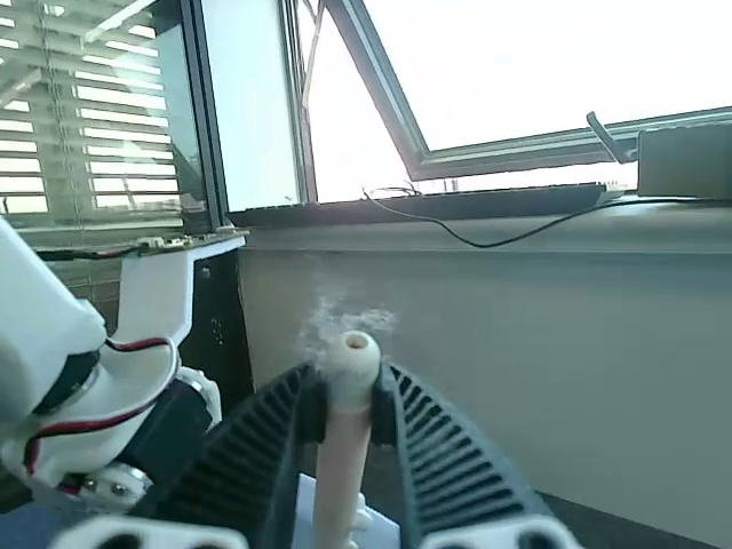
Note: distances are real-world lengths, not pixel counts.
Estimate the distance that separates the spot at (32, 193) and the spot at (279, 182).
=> 27.7 centimeters.
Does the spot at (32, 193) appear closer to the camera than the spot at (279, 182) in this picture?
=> Yes.
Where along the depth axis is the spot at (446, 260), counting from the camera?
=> 47.2 centimeters.
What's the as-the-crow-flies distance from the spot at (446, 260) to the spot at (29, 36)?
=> 47.8 centimeters.
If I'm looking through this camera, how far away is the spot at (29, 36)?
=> 51.9 centimeters.
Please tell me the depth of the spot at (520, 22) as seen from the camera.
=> 70.3 centimeters.
